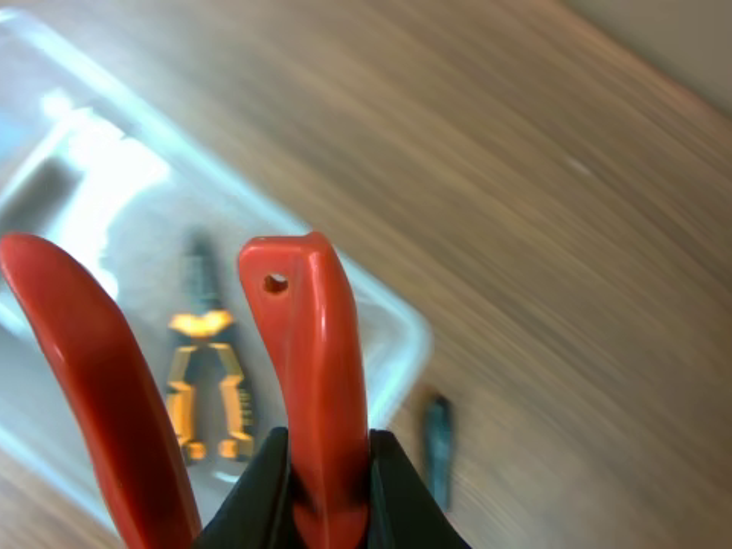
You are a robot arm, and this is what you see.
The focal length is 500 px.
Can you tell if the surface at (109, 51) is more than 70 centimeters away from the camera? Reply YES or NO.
NO
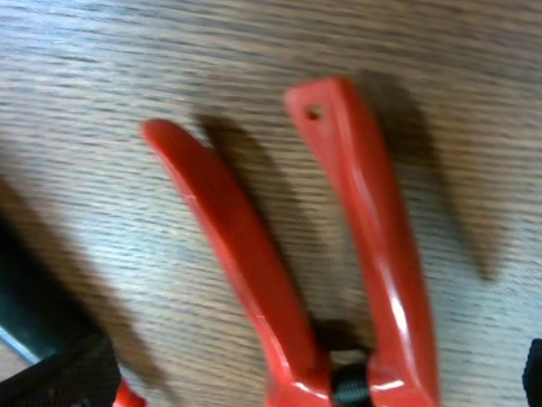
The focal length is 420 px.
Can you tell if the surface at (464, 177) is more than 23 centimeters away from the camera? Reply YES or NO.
NO
